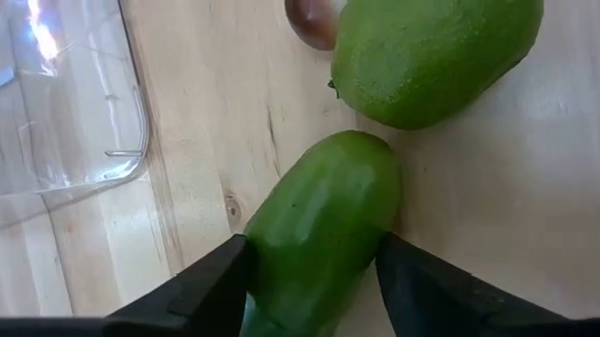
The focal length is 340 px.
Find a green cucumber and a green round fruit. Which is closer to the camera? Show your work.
Green cucumber: at (323, 227), depth ≈ 9.7 cm
Green round fruit: at (430, 52), depth ≈ 7.6 cm
Comparison: 7.6 < 9.7
Answer: green round fruit
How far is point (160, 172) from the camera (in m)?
0.170
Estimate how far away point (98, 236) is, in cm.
19.7
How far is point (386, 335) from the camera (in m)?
0.127
